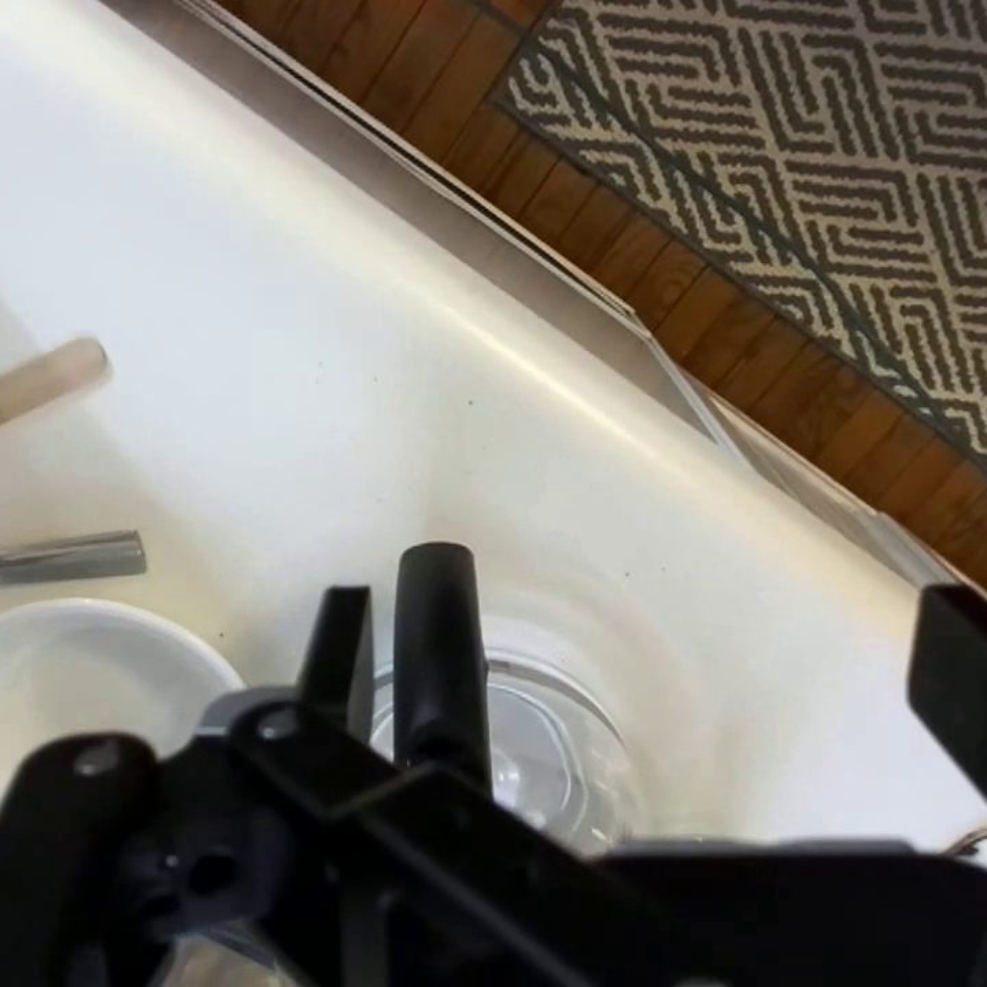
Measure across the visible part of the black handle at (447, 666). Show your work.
True size ≈ 2.9 cm
Endpoints: (393, 668), (485, 666)
Size in pixels = √((485 - 393)² + (668 - 666)²) = 92 px
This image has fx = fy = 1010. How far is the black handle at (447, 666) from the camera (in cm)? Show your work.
Depth = focal length · true size / size in pixels = 1010 · 2.9 / 92 = 31.8 cm
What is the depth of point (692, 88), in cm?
120.0
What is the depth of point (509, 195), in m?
1.248
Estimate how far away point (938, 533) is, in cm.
144.5
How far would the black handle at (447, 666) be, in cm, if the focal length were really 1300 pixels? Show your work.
Depth = focal length · true size / size in pixels = 1300 · 2.9 / 92 = 41.0 cm
